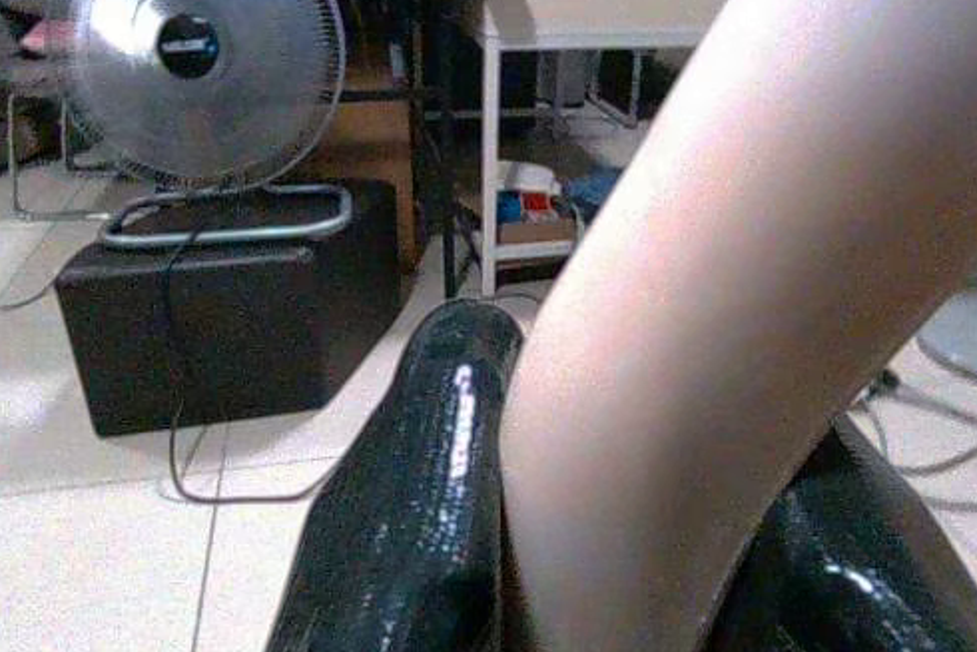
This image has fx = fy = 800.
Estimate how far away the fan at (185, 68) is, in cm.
110.6
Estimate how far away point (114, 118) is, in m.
1.130
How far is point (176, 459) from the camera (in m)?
1.191
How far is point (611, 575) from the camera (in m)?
0.062
